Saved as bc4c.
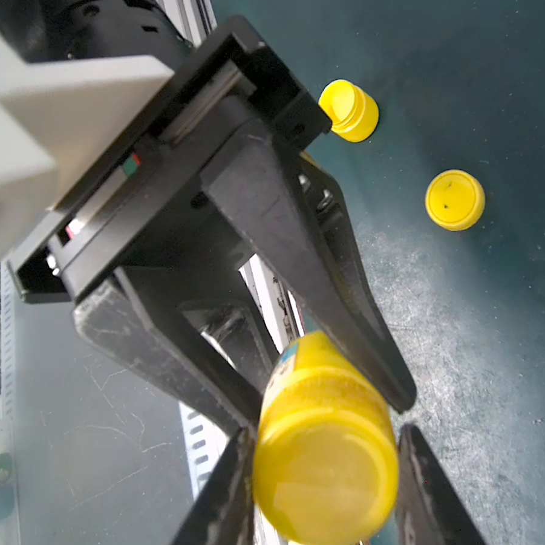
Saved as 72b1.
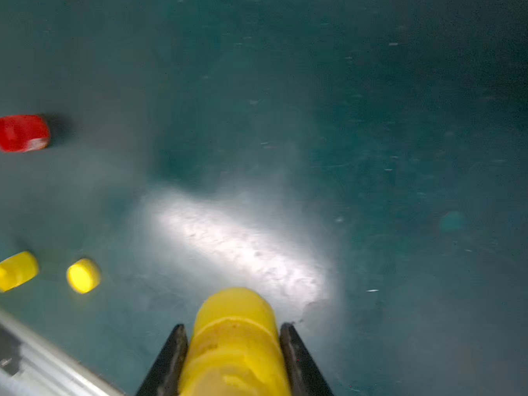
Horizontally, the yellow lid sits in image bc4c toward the right.
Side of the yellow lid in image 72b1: left.
